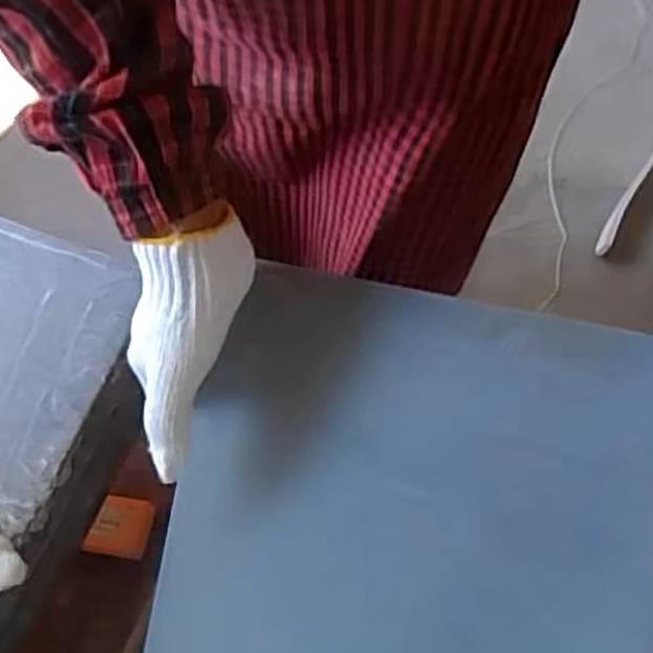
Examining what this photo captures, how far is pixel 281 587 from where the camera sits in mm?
459

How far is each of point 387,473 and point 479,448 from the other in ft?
0.20

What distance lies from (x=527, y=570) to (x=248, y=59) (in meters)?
0.35

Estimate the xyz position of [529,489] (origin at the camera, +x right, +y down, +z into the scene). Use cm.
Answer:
(11.6, 9.4, 40.6)

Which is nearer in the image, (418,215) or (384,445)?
(384,445)

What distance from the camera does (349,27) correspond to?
458 mm

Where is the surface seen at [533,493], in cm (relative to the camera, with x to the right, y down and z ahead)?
(11.8, 9.7, 40.5)

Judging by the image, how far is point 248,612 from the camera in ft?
1.50

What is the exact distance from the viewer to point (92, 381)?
1.697ft

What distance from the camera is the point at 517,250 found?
1.33 metres

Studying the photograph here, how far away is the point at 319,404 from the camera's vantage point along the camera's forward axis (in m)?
0.47

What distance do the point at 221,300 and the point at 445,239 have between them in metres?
0.29

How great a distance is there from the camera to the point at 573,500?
1.290ft

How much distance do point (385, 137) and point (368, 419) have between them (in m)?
0.21

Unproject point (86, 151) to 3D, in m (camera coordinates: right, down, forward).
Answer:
(-0.112, -0.076, 0.372)

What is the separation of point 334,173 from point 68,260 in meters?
0.22

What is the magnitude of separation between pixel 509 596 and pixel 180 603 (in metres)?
0.21

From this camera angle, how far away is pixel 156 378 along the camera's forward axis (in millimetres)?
396

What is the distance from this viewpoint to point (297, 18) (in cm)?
45.0
